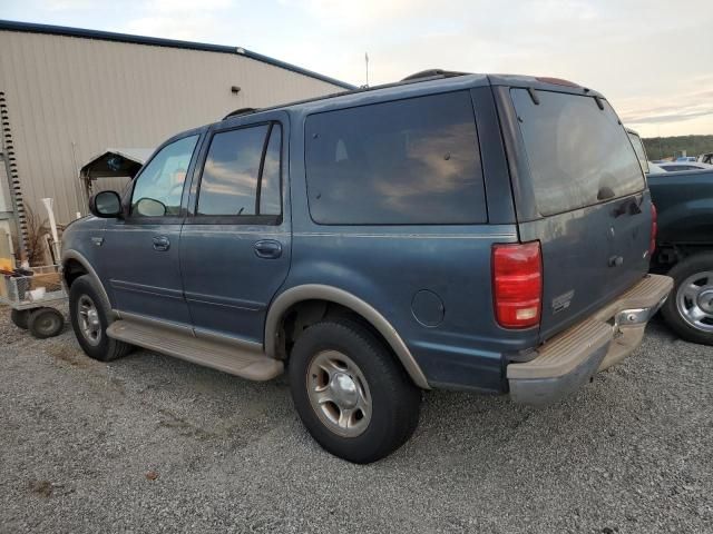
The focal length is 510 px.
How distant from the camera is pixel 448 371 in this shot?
2.45 meters

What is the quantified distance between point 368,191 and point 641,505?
2020 millimetres

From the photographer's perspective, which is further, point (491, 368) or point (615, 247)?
point (615, 247)

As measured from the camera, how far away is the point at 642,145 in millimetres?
6934

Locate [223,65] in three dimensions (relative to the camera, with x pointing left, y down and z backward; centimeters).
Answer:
(383, -582, -1473)

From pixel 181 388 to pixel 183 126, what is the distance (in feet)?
37.5

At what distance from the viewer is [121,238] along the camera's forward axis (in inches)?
163

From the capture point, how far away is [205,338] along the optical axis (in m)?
3.70

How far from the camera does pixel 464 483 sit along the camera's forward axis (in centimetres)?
272

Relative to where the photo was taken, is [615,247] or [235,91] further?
[235,91]

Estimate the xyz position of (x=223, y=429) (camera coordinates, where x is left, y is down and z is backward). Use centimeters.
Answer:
(89, 109, -341)

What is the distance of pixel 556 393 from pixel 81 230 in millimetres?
4224

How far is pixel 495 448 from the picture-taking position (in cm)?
303

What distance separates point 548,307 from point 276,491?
1695mm

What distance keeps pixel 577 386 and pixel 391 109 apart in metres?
1.62

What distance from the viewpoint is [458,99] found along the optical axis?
93.7 inches

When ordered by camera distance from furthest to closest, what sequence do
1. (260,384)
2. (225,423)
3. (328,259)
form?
1. (260,384)
2. (225,423)
3. (328,259)

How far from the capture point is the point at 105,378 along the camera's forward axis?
14.6 feet

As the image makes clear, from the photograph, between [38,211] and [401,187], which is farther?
[38,211]

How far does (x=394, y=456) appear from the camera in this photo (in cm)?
298

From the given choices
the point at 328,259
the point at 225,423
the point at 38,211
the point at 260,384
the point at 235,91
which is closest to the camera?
the point at 328,259

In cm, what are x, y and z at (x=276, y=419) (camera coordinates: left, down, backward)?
(55, 105, -350)

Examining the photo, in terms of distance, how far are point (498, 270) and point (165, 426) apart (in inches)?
100
